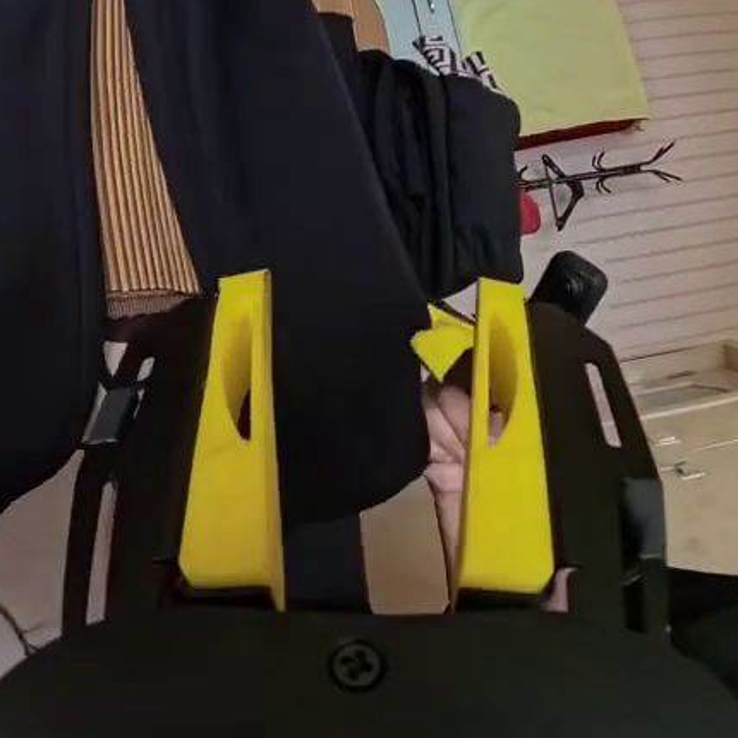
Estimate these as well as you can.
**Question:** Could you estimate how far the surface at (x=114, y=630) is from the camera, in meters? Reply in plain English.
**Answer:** The surface at (x=114, y=630) has a depth from the camera of 0.054 meters.

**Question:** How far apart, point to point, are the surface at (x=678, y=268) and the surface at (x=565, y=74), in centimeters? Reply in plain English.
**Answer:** Measured point to point, the surface at (x=678, y=268) and the surface at (x=565, y=74) are 150.6 centimeters apart.

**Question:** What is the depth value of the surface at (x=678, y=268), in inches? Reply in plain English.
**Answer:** Relative to the camera, the surface at (x=678, y=268) sits at a depth of 112.0 inches.

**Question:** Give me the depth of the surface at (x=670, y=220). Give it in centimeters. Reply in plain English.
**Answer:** Seen from the camera, the surface at (x=670, y=220) lies at a depth of 276.3 centimeters.

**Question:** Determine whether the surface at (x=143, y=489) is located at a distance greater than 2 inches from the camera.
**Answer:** Yes.

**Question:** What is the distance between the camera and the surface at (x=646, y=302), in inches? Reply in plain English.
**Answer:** From the lens, the surface at (x=646, y=302) is about 117.4 inches away.

